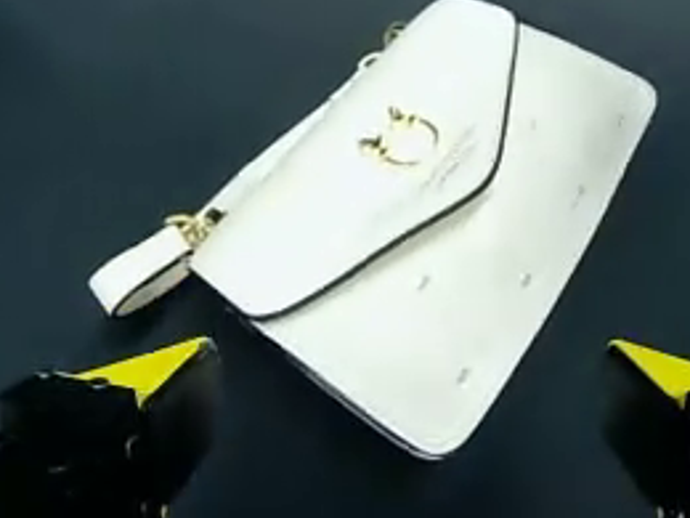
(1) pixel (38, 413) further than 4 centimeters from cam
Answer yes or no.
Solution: yes
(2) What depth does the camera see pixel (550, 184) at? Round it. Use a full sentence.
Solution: Pixel (550, 184) sits 23 centimeters from the camera.
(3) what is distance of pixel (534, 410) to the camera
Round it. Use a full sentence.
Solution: Looking through the camera, pixel (534, 410) is about 25 centimeters away.
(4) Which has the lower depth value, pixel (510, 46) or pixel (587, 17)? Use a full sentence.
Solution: In the depth comparison of pixel (510, 46) and pixel (587, 17), the closer one is pixel (510, 46).
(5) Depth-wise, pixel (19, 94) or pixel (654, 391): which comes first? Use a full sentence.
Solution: Between pixel (19, 94) and pixel (654, 391), the one closer to the camera is pixel (654, 391).
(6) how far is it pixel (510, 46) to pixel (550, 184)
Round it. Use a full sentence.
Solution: The straight-line distance between pixel (510, 46) and pixel (550, 184) is 8 centimeters.
